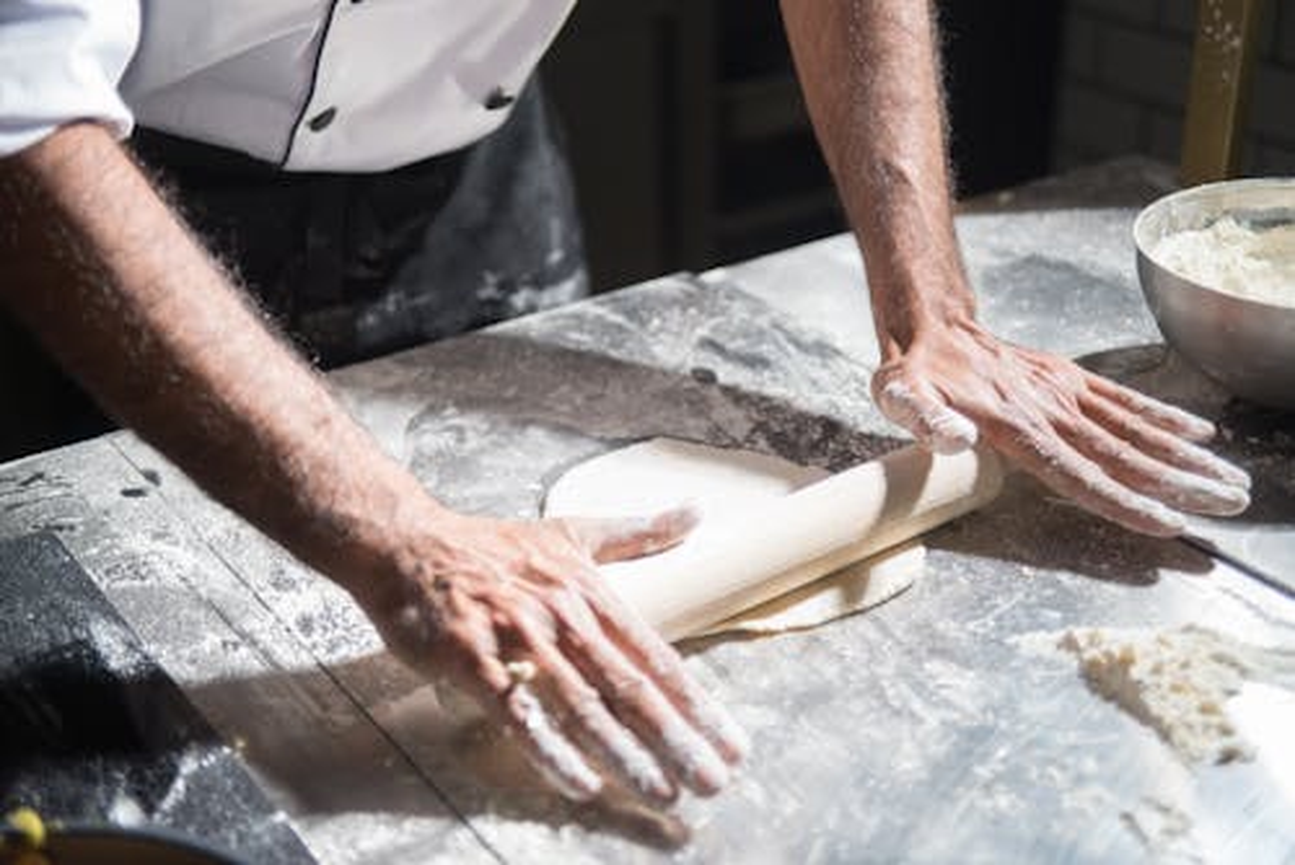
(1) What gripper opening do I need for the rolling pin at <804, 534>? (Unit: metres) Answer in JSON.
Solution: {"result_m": 0.04}
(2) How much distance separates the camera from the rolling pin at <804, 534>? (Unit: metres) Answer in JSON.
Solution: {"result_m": 1.27}
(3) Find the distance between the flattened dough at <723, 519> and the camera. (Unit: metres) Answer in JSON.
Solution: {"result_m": 1.28}
